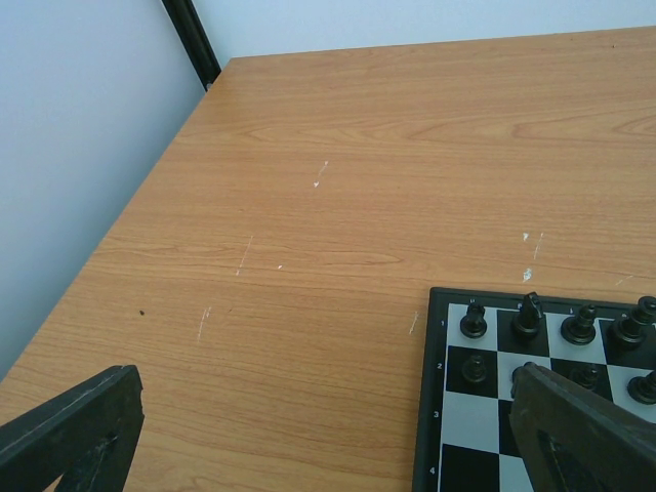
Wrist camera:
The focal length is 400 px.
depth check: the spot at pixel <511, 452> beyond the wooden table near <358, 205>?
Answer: No
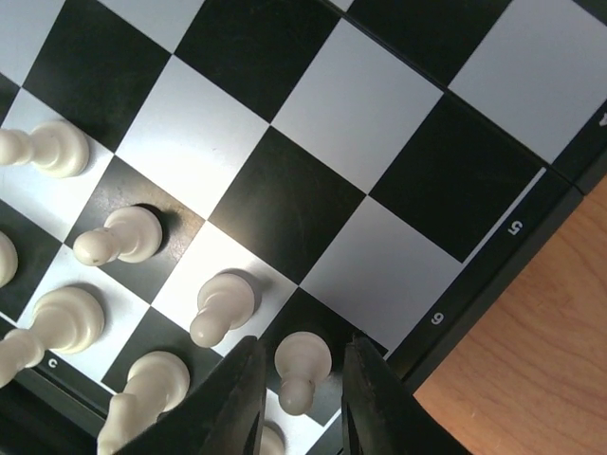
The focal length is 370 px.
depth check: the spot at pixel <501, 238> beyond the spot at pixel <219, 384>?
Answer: Yes
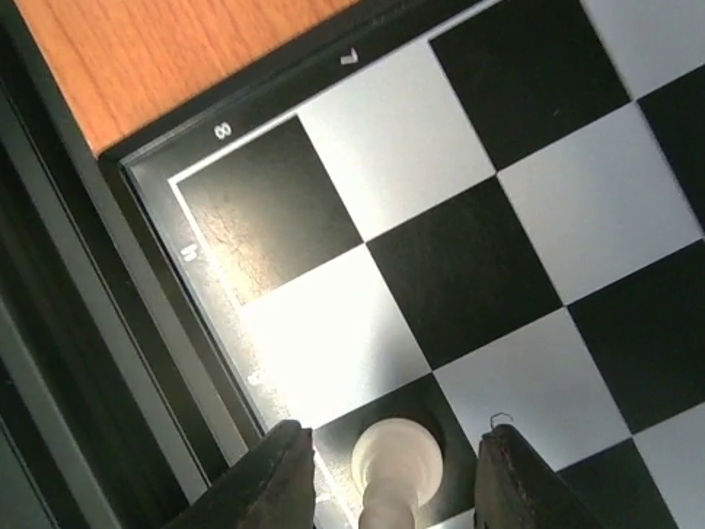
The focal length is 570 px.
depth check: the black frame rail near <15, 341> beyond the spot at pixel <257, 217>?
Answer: Yes
